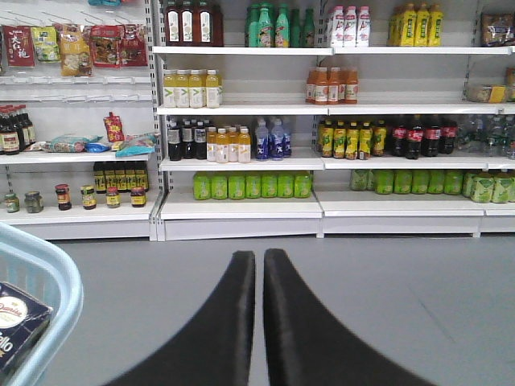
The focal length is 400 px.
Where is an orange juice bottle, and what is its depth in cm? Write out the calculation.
Location: (320, 82)
Endpoints: (321, 67), (321, 104)
Span in the image = 104 − 67 = 37 px
Actual span ≈ 18.9 cm
Depth = focal length × actual span / span in the image = 400 × 18.9 / 37 = 204.3 cm
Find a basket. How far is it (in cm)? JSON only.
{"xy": [35, 265], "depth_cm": 30.9}
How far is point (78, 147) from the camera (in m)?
2.128
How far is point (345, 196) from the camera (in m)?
2.354
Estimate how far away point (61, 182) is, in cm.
235.4
